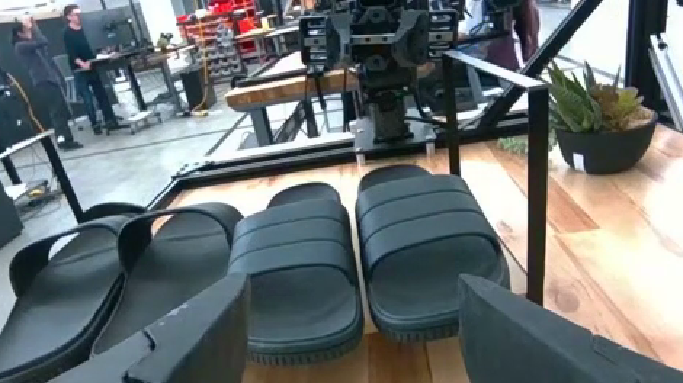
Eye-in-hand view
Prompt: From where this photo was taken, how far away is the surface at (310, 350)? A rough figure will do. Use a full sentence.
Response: The range from the camera to the surface at (310, 350) is 28 cm.

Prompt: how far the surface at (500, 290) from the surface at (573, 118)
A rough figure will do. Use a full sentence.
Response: From the surface at (500, 290) to the surface at (573, 118) it is 52 cm.

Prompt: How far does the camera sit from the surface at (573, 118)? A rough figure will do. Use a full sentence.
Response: The surface at (573, 118) has a depth from the camera of 54 cm.

